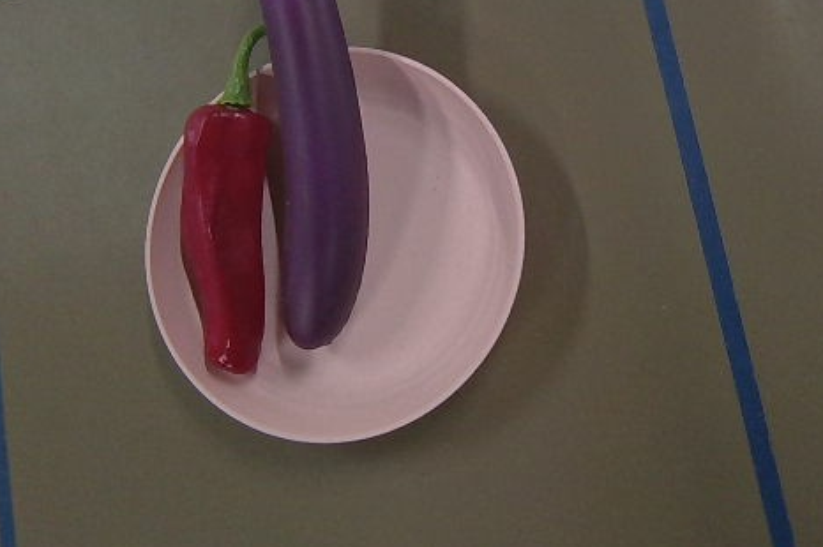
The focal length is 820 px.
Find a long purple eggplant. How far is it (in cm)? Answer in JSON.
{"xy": [324, 230], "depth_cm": 39.0}
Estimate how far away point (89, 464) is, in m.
0.447
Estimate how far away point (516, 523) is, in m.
0.402
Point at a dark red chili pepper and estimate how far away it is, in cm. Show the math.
Pixel: (226, 133)
Endpoints: (218, 365), (229, 81)
Apparent size = √((229 - 218)² + (365 - 81)²) = 284 px
Physical size ≈ 14.5 cm
Distance = focal length · physical size / apparent size = 820 · 14.5 / 284 = 41.9 cm
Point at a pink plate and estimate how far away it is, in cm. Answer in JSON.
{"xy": [445, 203], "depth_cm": 42.6}
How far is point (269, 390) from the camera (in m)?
0.422
